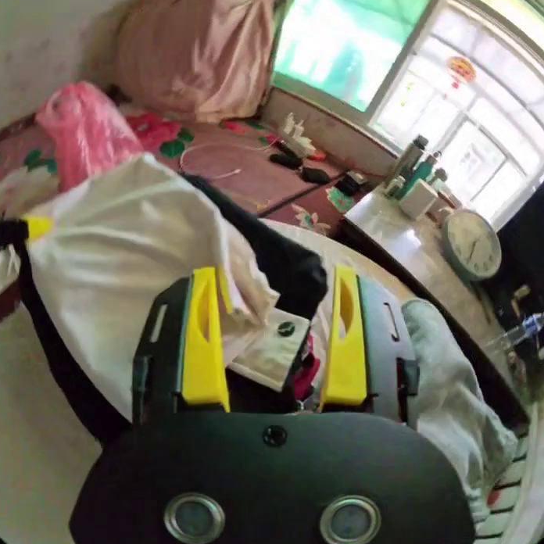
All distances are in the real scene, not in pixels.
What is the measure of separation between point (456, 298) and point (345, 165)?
75.9 centimetres

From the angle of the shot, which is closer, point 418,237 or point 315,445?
point 315,445

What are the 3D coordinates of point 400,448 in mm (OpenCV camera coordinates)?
(33, 45, 39)

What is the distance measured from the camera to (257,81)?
892mm

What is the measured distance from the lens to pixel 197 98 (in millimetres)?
828

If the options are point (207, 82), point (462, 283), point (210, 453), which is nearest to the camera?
point (210, 453)

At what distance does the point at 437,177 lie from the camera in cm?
57.1

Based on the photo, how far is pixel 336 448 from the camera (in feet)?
0.137

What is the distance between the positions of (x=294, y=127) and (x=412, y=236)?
731mm

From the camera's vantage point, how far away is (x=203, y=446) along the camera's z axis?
4.2 centimetres

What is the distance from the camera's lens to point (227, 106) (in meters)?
0.934

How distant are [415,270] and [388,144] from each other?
0.640 m

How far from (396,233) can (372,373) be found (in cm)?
57.1

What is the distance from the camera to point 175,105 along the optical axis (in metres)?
0.842

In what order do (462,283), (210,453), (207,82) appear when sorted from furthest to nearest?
(207,82) → (462,283) → (210,453)

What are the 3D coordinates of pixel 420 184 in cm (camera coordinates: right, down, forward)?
(44.1, -25.8, 53.2)

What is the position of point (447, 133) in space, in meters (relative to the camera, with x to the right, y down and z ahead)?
(0.717, -0.562, 0.607)

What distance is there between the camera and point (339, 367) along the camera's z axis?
6.7 cm

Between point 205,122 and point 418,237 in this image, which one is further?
point 205,122

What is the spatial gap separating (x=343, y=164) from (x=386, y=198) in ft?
1.336

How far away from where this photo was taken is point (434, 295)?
423mm

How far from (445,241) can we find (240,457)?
738mm

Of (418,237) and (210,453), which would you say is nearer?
(210,453)
